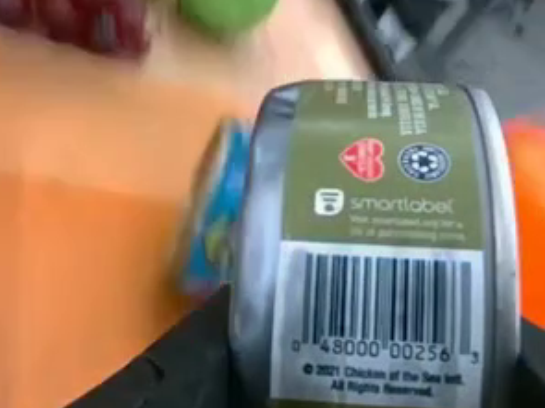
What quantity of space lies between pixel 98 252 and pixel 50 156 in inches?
2.17

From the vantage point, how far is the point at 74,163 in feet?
0.96

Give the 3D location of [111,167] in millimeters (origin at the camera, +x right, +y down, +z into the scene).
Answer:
(-80, -18, 301)

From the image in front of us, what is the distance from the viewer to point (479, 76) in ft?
11.12

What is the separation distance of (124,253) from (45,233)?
36 millimetres

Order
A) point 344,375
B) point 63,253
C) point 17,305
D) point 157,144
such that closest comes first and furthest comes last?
point 344,375
point 17,305
point 63,253
point 157,144

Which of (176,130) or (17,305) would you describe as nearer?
(17,305)

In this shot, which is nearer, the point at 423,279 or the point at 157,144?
the point at 423,279

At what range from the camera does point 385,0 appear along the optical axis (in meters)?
0.68

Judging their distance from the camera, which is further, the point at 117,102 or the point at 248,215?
the point at 117,102

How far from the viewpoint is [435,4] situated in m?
1.97

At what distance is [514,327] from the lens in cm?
7.6

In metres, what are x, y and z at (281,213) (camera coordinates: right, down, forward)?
(0.001, 0.001, 0.082)

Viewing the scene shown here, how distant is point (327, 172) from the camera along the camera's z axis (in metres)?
0.08

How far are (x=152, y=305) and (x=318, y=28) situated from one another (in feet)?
1.23

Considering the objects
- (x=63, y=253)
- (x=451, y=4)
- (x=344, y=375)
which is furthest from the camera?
(x=451, y=4)

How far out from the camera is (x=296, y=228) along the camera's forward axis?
8.1 centimetres

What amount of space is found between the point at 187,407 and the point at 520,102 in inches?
147.02

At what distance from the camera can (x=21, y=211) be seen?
0.27m

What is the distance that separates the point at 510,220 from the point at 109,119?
0.879 ft

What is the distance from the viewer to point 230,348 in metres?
0.08

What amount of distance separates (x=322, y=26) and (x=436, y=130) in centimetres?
50.9

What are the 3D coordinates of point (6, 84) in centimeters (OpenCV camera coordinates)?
(-13.6, -6.1, 30.7)
